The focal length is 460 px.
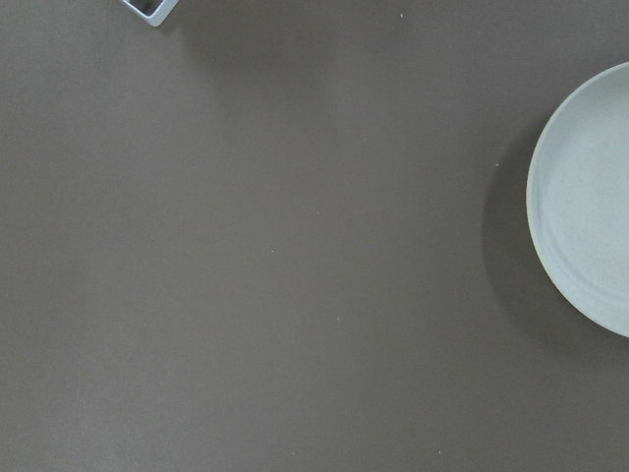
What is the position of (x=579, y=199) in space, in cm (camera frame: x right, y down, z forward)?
(19.4, -2.9, 33.4)

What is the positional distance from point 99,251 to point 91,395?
0.109m

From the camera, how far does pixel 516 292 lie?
1.112 ft

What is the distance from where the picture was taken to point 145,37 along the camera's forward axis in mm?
346

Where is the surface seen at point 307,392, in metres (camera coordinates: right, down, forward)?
(-0.006, 0.115, 0.342)

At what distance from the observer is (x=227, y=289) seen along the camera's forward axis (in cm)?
34.4

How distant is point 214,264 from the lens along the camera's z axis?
1.128 feet

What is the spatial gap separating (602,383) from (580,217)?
0.405 feet

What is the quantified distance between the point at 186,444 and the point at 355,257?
19.0 centimetres

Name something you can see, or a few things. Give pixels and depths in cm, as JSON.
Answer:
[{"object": "plate", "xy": [589, 196], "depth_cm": 33.4}]

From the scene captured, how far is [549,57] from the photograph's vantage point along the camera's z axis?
34.0cm

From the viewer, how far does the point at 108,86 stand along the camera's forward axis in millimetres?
347

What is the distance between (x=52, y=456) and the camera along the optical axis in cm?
34.5

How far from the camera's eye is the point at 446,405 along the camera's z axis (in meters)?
0.339

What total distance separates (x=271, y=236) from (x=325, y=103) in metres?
0.108
